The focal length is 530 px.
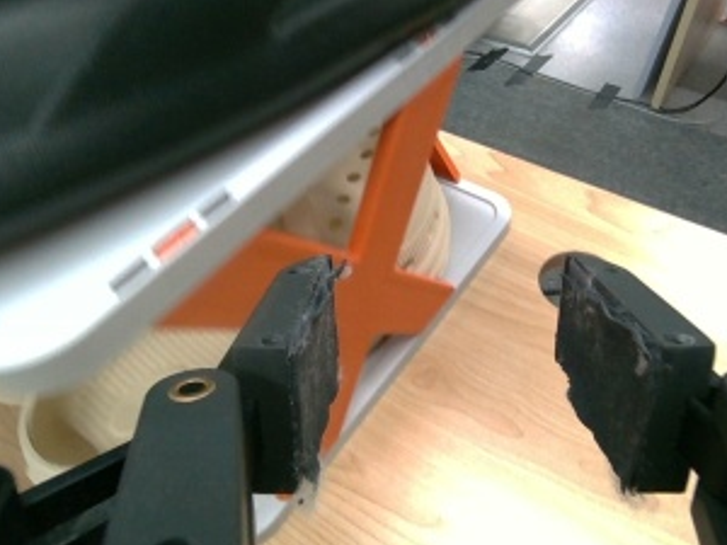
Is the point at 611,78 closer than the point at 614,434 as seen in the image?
No

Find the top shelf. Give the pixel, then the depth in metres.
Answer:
[136,270], 0.126 metres

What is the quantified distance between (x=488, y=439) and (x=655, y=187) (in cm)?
118.7

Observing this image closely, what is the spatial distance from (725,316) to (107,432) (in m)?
0.33

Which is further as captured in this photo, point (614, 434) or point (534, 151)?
point (534, 151)

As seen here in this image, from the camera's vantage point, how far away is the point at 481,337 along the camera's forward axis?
0.30 m

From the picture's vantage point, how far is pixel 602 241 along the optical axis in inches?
12.99

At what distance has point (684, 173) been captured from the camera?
123.4 cm

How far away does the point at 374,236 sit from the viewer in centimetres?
19.9

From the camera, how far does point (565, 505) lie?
0.776 ft

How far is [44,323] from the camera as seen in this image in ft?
0.39

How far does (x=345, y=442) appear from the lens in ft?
0.89

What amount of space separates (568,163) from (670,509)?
1205mm

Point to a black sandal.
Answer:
(76, 76)

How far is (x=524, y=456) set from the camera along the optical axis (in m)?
0.25

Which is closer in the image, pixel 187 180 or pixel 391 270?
pixel 187 180

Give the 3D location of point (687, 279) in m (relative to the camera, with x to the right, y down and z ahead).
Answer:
(0.196, 0.004, 0.303)

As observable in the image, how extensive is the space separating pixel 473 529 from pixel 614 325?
19.3cm

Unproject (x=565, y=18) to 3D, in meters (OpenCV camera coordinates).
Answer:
(0.696, -0.875, 1.745)
